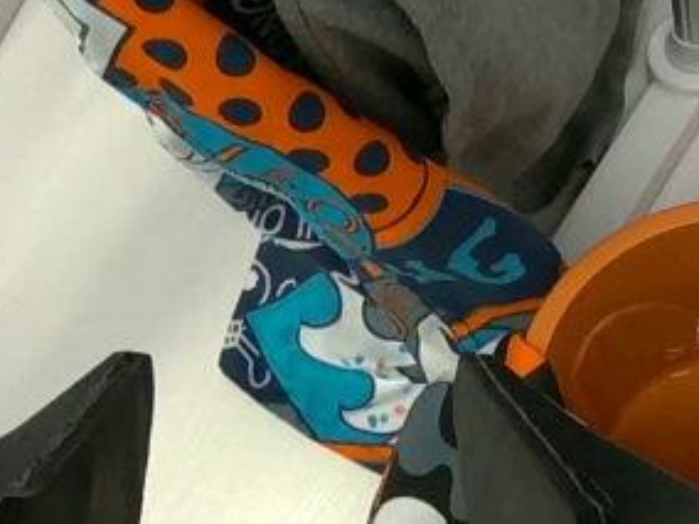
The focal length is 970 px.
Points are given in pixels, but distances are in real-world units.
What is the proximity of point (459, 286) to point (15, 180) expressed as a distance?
0.427 meters

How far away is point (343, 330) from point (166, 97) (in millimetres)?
297

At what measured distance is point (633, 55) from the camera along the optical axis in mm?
555

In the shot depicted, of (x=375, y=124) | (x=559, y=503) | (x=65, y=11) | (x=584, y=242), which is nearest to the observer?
(x=559, y=503)

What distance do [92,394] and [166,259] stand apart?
1.647ft

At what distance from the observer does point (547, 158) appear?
0.513m

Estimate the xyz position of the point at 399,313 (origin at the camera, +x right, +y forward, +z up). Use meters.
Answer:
(0.023, 0.445, -0.024)

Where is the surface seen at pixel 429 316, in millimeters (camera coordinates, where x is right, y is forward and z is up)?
(34, 413, -23)

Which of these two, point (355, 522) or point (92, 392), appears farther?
point (355, 522)

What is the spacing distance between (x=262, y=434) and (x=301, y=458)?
0.028 m

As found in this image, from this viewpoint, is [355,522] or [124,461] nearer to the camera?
[124,461]

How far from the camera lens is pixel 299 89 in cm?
27.3

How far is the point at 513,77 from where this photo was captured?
34.6 cm

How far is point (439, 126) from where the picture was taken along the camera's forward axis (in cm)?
32.3

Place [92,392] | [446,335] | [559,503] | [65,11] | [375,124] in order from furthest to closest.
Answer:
[446,335] > [375,124] > [65,11] > [92,392] > [559,503]

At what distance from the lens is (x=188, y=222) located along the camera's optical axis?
619 millimetres

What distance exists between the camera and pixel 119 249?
2.061 ft

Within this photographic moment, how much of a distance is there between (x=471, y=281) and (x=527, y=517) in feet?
0.838

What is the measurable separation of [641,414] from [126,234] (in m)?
0.342

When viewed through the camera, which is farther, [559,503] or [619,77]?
[619,77]

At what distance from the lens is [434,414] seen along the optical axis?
347 mm

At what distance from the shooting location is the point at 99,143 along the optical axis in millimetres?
666

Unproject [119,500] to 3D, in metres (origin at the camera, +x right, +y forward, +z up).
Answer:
(-0.030, 0.124, -0.031)
